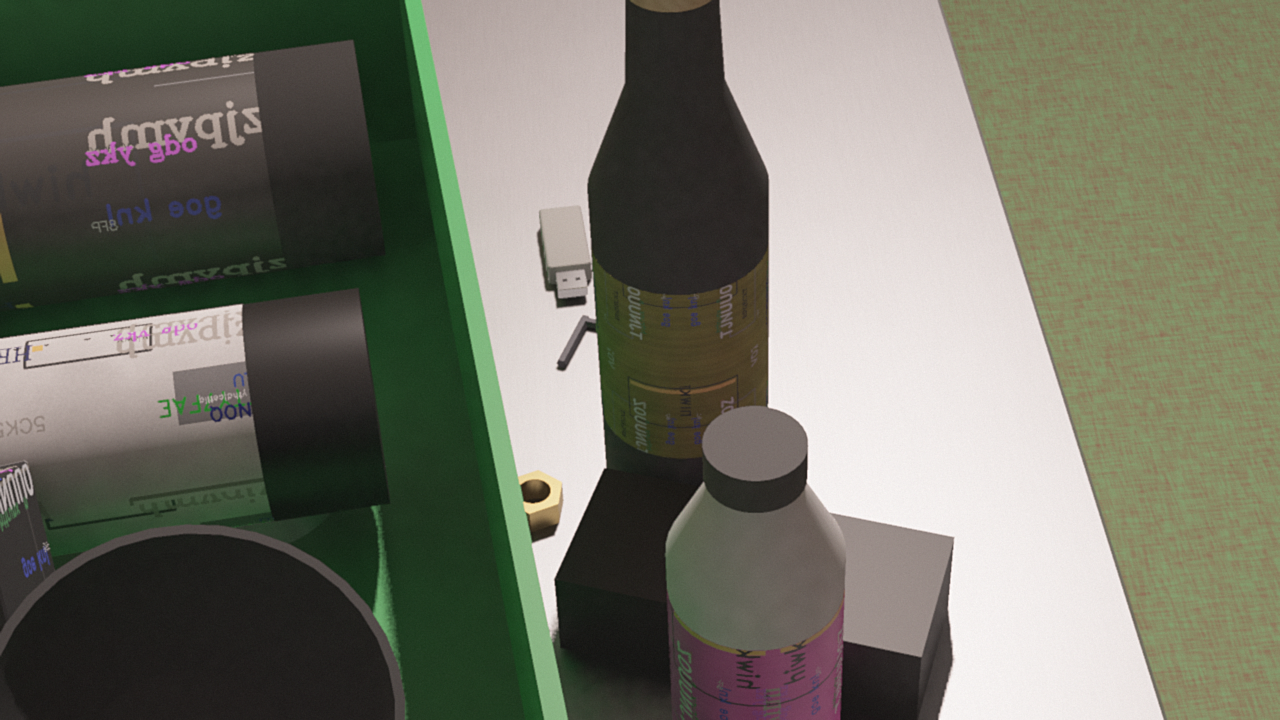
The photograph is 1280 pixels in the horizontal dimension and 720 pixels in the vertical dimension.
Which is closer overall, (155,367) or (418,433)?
(155,367)

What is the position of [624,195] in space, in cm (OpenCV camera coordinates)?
(-0.5, -5.2, 69.3)

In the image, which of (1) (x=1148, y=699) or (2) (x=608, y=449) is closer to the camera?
(1) (x=1148, y=699)

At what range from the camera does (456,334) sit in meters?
0.831

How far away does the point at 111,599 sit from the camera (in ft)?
2.164

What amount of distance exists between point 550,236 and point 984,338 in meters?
0.183

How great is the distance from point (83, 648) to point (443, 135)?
0.730 ft

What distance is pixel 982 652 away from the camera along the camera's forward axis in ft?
2.429

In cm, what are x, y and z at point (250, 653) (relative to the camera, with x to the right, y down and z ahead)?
(-12.1, 9.1, 67.7)

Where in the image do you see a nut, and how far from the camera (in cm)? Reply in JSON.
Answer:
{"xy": [544, 491], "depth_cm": 79.8}

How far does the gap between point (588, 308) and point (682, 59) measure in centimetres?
23.0

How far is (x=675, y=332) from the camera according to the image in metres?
0.718

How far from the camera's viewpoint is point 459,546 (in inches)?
30.77

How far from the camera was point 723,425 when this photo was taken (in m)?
0.618

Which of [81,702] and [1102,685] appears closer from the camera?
[81,702]

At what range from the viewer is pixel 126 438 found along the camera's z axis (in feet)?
2.334

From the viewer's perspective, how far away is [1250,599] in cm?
161.6

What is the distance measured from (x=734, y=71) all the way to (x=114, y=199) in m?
0.303
